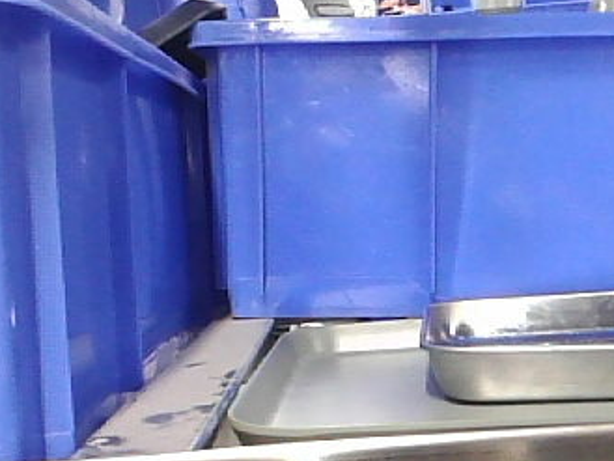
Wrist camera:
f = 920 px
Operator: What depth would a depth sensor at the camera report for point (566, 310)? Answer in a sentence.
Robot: The scene depth at point (566, 310) is 537mm.
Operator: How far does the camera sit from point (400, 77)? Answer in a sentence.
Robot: From where the picture was taken, point (400, 77) is about 538mm away.
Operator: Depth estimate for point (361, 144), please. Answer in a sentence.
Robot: In this image, the depth of point (361, 144) is roughly 545mm.
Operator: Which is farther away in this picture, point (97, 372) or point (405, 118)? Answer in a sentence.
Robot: Between point (97, 372) and point (405, 118), the object deeper in the scene is point (405, 118).
